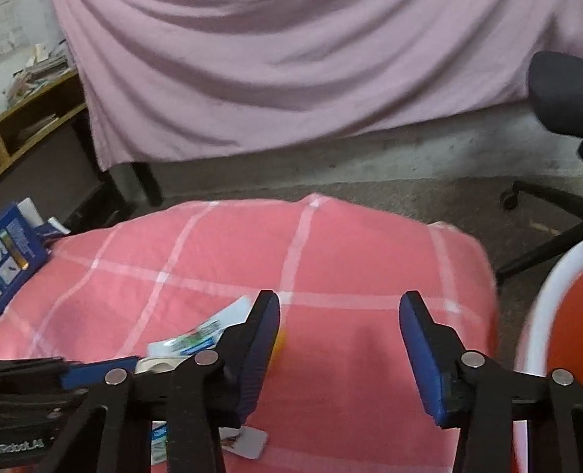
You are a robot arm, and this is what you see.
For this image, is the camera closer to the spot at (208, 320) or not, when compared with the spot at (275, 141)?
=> yes
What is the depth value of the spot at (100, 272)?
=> It's roughly 25.8 cm from the lens.
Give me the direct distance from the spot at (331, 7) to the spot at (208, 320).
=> Around 82.1 cm.
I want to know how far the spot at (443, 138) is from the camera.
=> 89.8 cm from the camera.
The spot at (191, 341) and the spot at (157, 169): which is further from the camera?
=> The farther one is the spot at (157, 169).
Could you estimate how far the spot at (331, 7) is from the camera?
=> 66.6 cm.
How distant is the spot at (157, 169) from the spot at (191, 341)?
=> Looks like 123.8 cm.
